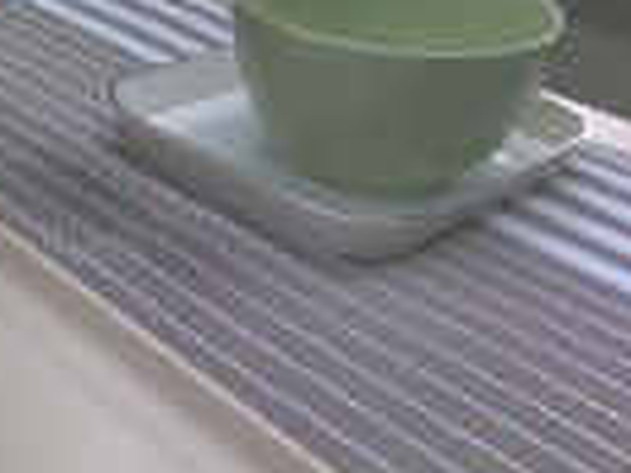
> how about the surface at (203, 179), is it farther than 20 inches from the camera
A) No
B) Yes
A
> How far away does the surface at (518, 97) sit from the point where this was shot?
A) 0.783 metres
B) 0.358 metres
B
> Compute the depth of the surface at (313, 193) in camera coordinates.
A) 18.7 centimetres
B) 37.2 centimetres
B
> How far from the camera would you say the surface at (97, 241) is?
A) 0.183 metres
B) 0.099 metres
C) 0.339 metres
C
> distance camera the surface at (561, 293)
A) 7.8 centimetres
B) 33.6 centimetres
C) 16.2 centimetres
B
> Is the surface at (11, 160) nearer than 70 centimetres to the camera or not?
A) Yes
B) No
A
